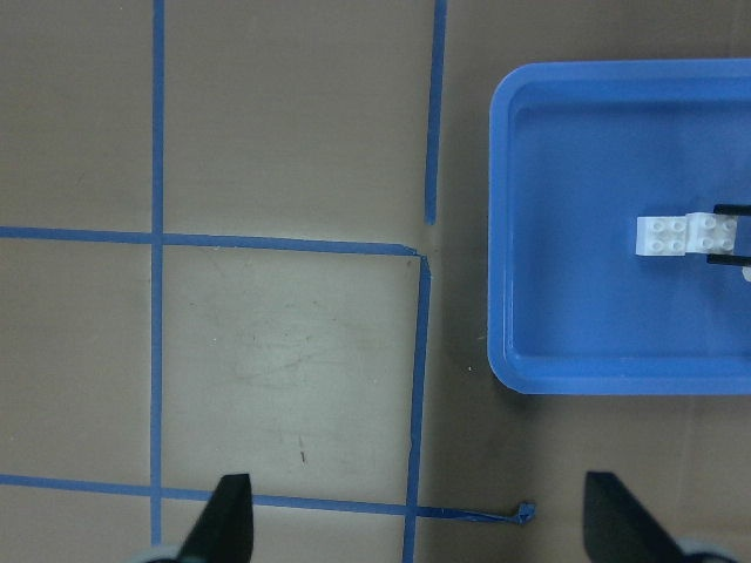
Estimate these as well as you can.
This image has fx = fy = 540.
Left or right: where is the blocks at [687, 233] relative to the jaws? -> right
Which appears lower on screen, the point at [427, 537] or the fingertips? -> the point at [427, 537]
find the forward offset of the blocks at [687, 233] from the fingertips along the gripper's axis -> about 29.3 cm
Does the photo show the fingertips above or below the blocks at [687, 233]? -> below
